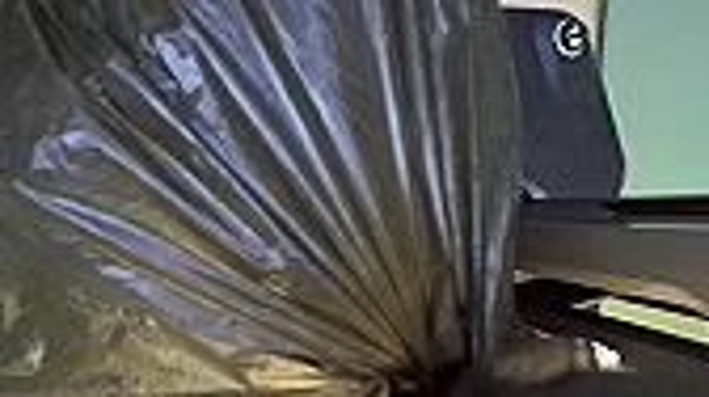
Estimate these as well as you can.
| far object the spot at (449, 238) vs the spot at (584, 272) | the spot at (584, 272) |
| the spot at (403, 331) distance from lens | 5.3 inches |
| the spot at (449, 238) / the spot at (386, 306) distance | 1.3 inches |
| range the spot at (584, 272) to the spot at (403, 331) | 4.8 inches |
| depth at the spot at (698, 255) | 6.2 inches |
